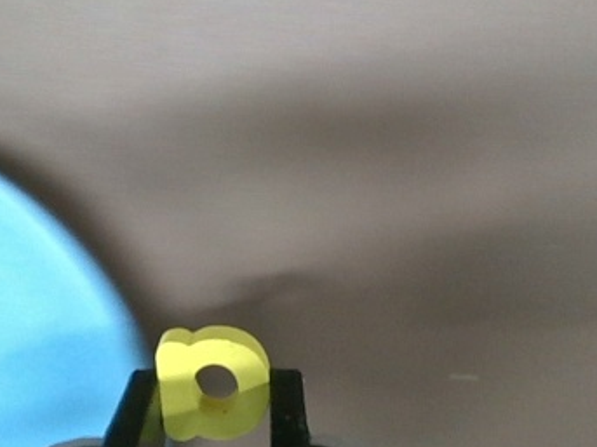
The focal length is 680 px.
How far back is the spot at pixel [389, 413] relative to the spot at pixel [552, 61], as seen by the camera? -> 3.0 cm.
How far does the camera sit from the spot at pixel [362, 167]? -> 20.4 cm.
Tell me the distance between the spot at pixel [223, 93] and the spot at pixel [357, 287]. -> 7.3 cm.
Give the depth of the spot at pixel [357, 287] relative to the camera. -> 21.5 cm.
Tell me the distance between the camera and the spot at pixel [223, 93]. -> 19.8 cm.
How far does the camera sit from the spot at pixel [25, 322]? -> 20.9 cm.
